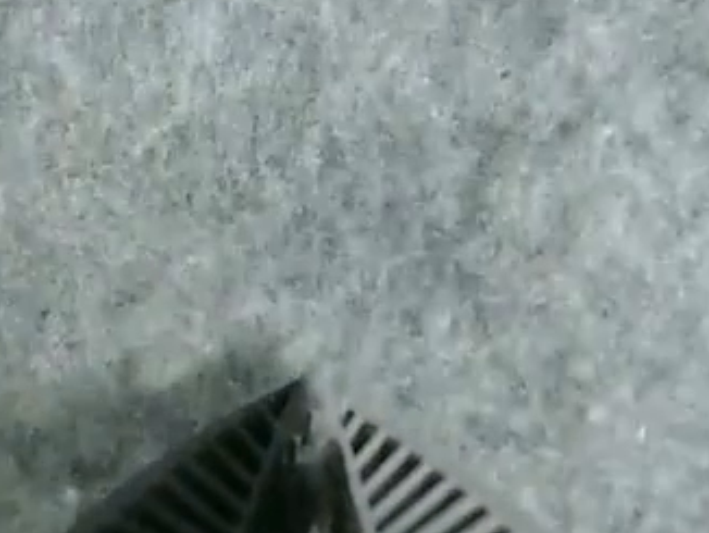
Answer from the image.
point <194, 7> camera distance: 5.6 in.
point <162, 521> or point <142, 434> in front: Point <162, 521>.
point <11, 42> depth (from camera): 5.8 in.
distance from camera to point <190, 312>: 5.5 in.
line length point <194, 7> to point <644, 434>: 3.4 in.
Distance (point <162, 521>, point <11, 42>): 3.2 in.
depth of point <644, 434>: 5.1 in.
